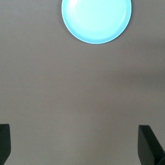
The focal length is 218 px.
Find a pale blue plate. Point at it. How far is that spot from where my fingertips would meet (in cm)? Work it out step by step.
Where the fingertips would meet: at (74, 137), depth ≈ 16.4 cm
Pale blue plate: at (96, 8), depth ≈ 58.3 cm
Forward = object depth - fingertip depth = 58.3 - 16.4 = 41.9 cm
Right of the fingertips ≈ 3.5 cm
Down from the fingertips ≈ -18.8 cm
Straight-line distance = √(forward² + right² + down²) = √(41.9² + 3.5² + (-18.8)²) = 46.1 cm
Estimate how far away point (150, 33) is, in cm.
59.7
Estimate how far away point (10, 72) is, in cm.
63.9
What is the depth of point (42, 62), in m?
0.629
